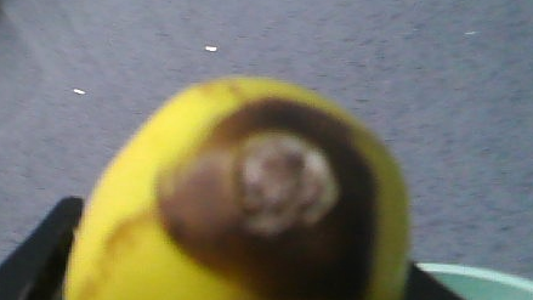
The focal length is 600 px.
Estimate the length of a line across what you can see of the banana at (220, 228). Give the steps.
Real size ≈ 4.2 cm
Opposite edges: (78, 228), (408, 228)
Apparent size = 408 - 78 = 330 px
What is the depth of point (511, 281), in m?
0.221
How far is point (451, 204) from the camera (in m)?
0.363
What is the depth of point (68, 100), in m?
0.628
